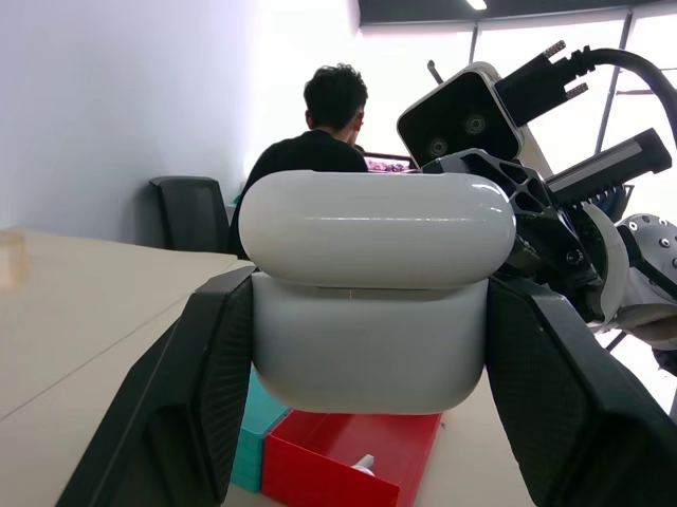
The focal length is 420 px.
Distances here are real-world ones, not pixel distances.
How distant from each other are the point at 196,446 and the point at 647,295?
0.24 meters

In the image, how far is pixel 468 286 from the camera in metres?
0.09

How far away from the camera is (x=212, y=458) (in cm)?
6.6

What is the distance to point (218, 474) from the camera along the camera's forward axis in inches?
2.68

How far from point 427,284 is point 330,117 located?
997 mm

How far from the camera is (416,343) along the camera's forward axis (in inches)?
3.32

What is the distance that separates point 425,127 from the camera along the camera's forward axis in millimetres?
175

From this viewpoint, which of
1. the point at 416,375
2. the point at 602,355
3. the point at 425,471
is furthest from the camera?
the point at 425,471

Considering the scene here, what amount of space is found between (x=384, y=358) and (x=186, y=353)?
39 mm

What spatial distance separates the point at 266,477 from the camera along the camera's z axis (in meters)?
0.24

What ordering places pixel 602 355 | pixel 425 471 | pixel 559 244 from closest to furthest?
pixel 602 355
pixel 559 244
pixel 425 471

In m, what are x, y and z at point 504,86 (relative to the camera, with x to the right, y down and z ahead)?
(0.066, -0.067, 0.164)

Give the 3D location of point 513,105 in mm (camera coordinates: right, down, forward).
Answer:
(70, -60, 164)

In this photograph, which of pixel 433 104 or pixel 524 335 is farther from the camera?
pixel 433 104

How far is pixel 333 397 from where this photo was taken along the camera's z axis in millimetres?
89

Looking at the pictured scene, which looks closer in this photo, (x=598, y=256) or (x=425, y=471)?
(x=598, y=256)

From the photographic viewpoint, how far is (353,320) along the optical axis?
8.5 cm

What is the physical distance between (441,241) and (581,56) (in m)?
0.12

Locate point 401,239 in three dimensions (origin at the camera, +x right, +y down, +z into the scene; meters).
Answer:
(0.012, -0.003, 0.078)

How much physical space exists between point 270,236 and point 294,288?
1.4cm

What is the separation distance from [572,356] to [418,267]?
0.03 m

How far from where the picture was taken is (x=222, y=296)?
7.8 cm

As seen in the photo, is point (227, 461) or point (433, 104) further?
point (433, 104)
